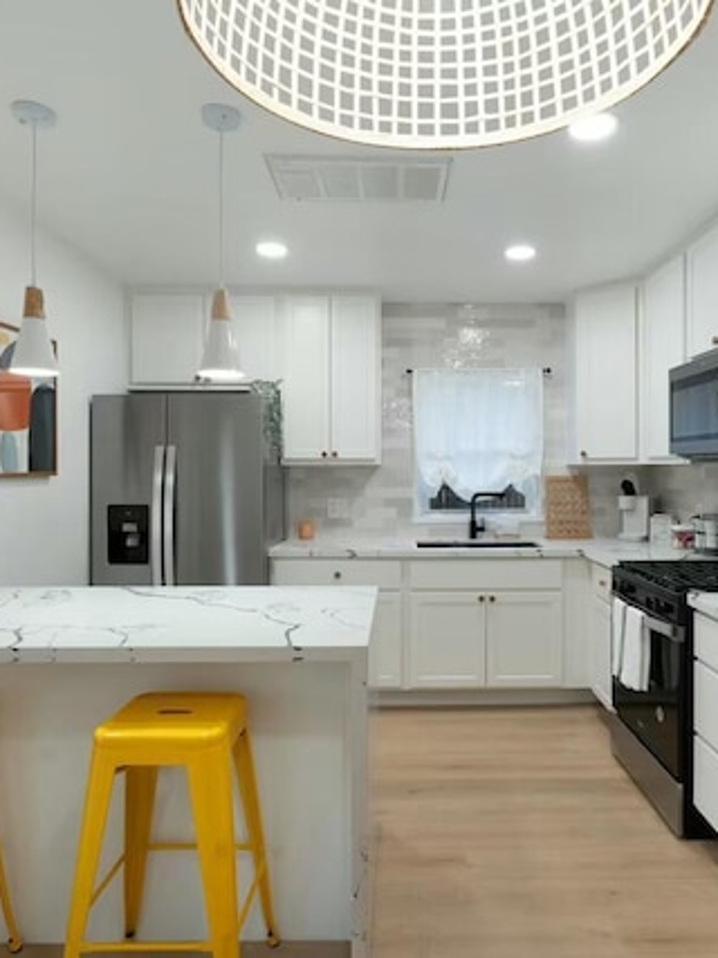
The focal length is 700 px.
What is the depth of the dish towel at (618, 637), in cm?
297.3
